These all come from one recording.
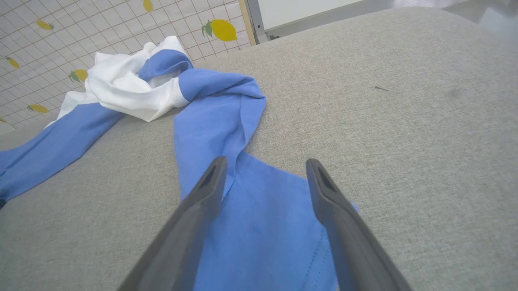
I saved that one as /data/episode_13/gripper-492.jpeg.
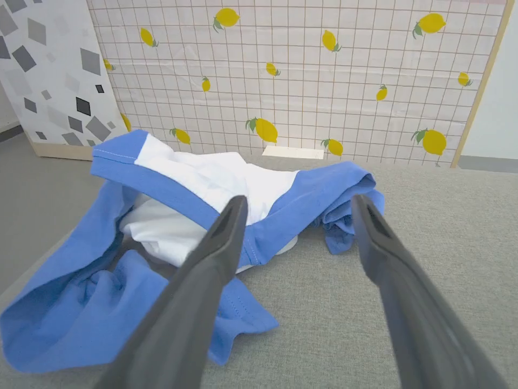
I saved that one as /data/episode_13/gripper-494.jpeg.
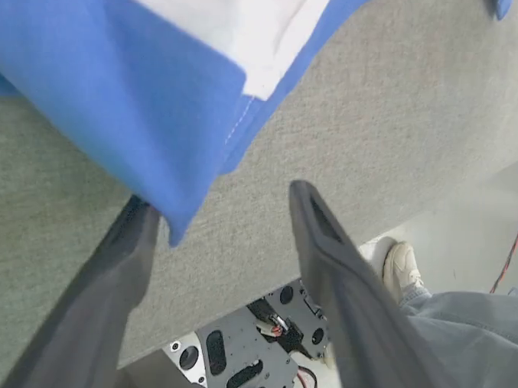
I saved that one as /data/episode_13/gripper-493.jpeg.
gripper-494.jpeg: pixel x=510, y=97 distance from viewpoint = 86.4 cm.
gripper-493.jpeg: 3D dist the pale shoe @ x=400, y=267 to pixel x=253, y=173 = 118.8 cm.
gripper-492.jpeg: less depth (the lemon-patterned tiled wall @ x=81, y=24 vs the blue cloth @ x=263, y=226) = The blue cloth.
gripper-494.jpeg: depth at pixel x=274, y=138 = 100.5 cm.
